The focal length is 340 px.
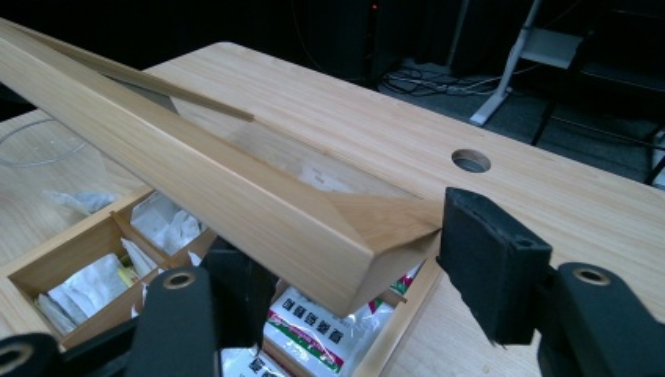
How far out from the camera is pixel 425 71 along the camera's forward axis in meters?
2.20

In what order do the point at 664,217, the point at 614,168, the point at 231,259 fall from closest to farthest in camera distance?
the point at 231,259
the point at 664,217
the point at 614,168

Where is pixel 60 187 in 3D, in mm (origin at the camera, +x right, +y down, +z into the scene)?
(-299, -1, 372)

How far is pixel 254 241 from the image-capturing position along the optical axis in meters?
0.07

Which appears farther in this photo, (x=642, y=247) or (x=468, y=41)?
(x=468, y=41)

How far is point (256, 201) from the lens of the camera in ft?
0.22

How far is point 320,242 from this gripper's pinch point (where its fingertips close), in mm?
52

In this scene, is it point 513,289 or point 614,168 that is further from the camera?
point 614,168

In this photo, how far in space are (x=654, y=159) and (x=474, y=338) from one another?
6.391 ft

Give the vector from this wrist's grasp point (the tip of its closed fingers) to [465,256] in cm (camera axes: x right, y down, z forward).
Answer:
(2.4, 1.0, -2.9)

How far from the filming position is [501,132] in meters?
1.73

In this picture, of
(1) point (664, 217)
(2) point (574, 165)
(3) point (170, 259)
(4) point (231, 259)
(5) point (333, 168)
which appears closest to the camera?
(4) point (231, 259)

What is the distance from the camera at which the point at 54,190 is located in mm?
367

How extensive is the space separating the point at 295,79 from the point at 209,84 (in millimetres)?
143

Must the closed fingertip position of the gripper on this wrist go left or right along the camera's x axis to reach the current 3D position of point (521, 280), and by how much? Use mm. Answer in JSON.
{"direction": "right", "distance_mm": 29}

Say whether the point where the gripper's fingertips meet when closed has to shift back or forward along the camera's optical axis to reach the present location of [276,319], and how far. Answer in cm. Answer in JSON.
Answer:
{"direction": "forward", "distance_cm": 9.5}

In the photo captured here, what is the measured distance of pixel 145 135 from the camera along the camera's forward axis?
0.266 feet

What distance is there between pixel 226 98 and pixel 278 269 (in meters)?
0.51

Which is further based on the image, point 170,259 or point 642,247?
point 642,247

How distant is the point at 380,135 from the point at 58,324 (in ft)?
1.26

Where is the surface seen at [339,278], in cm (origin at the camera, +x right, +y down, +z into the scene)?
(0.1, 1.6, 6.1)

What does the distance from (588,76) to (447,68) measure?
106.3 centimetres

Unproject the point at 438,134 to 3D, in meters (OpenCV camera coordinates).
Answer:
(0.150, -0.076, 0.481)

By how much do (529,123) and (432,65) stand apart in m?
0.78

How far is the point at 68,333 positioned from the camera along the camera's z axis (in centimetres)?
19.0

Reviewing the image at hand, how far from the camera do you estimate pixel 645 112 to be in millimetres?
1852

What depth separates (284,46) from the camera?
5.833ft
